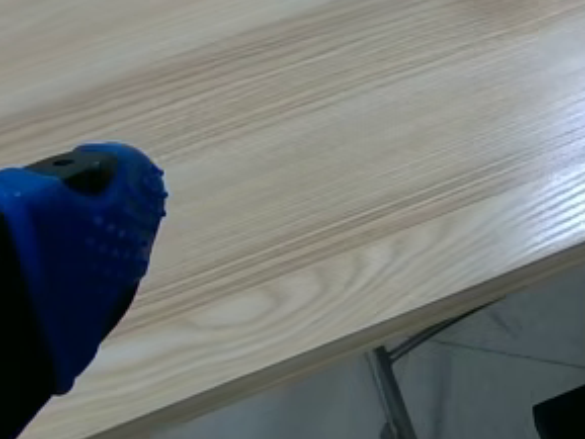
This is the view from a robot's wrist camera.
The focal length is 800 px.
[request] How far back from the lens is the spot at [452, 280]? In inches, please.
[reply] Its depth is about 12.2 inches.
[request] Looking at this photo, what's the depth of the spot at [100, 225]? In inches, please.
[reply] Its depth is about 4.0 inches.
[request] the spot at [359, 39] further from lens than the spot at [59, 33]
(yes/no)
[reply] No
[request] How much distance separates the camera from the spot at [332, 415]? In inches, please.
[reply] The depth is 42.9 inches.
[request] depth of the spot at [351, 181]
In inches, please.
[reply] The spot at [351, 181] sits about 13.9 inches away.
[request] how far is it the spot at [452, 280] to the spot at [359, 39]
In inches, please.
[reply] Best guess: 6.1 inches.
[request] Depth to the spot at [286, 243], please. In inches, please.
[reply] It's 13.5 inches away.
